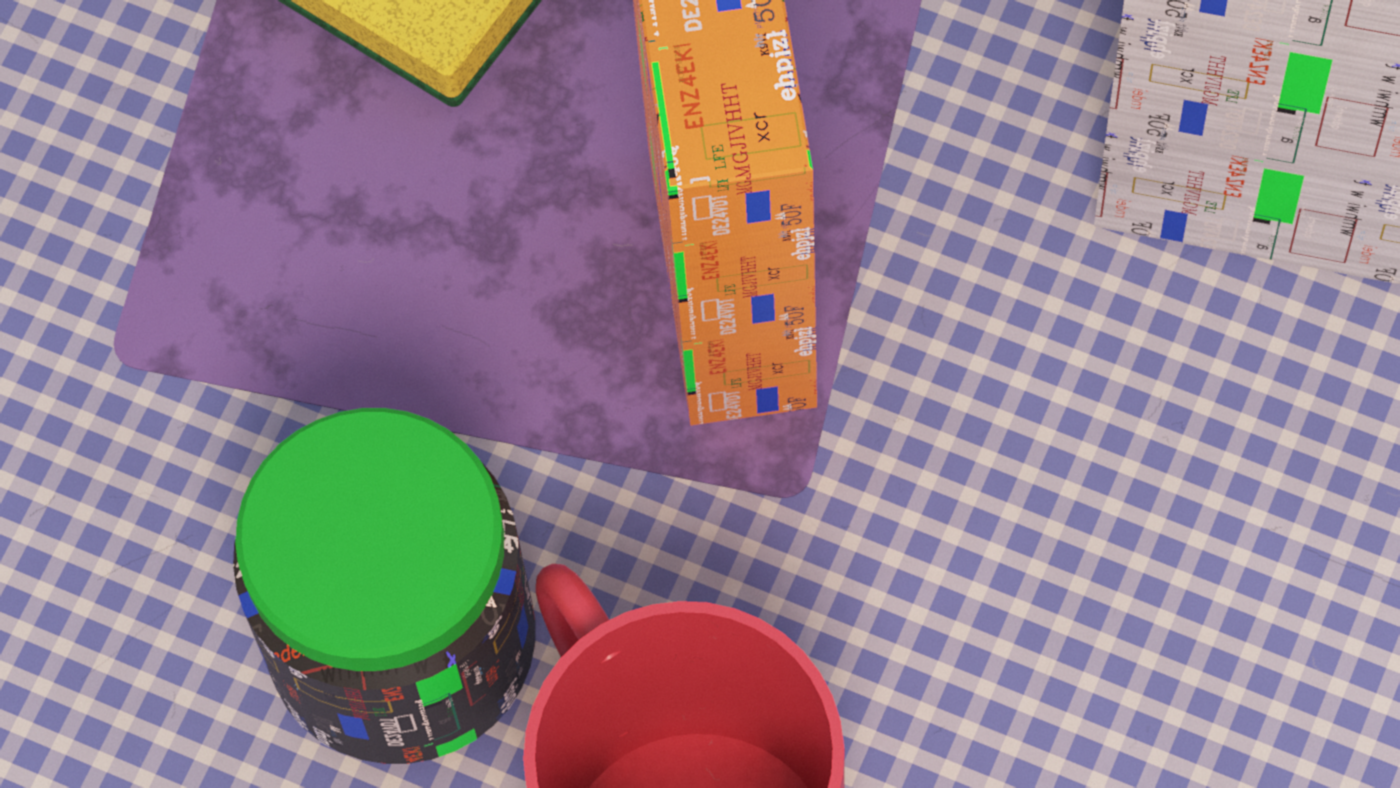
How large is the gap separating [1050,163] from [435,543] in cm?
25.6

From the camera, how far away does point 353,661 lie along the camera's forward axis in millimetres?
1111

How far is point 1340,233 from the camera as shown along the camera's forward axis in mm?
1217

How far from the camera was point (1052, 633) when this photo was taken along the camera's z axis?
47.37 inches

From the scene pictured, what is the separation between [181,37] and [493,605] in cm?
25.6

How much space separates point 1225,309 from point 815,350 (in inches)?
5.37

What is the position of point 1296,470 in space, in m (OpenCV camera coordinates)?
(0.178, 0.023, 1.220)

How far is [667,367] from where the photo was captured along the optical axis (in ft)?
4.063

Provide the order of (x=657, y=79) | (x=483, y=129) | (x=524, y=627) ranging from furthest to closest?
(x=483, y=129) > (x=524, y=627) > (x=657, y=79)

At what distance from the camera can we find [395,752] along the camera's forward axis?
46.38 inches

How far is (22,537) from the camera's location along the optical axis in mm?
1225

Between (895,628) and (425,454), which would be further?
(895,628)

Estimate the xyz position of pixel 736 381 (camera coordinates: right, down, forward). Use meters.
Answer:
(0.011, -0.004, 1.203)

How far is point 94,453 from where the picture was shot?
4.051 ft

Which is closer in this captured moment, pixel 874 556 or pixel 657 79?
pixel 657 79

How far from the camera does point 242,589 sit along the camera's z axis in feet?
3.721

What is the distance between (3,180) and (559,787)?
280 millimetres

